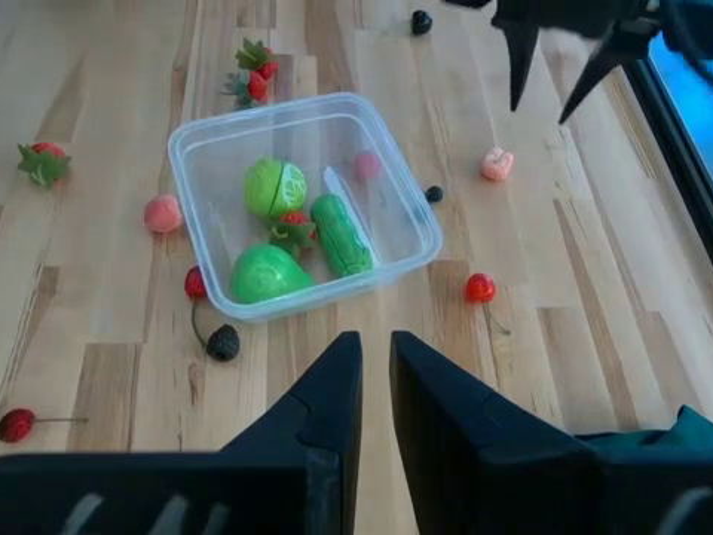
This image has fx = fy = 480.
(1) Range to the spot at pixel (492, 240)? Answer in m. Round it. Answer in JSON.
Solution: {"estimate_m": 0.44}
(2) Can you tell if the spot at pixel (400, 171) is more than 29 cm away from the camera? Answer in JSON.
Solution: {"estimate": true}
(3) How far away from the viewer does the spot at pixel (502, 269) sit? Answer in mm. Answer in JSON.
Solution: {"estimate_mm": 425}
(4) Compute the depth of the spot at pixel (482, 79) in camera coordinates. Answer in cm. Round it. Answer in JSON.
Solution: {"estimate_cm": 53}
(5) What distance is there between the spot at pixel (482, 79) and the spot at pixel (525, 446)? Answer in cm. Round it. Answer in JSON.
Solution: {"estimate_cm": 54}
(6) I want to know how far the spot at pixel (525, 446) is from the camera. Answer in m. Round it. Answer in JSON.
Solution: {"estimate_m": 0.06}
